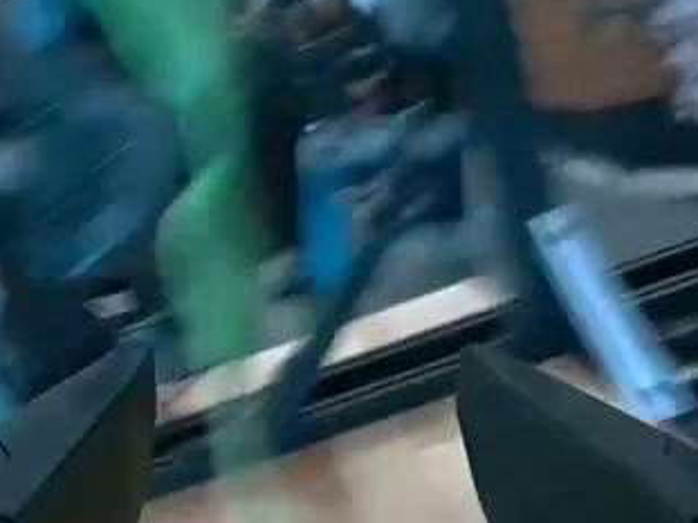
[request] distance from camera to point x=566, y=223?
[reply] ~527 mm
[request] What distance is point x=333, y=447 from the camera at?
[reply] ~535 mm
[request] Quick one: point x=694, y=140 or point x=405, y=465, which is farther out from the camera?
[reply] point x=694, y=140
[request] point x=445, y=331 vs point x=672, y=398, which is further away
[reply] point x=445, y=331
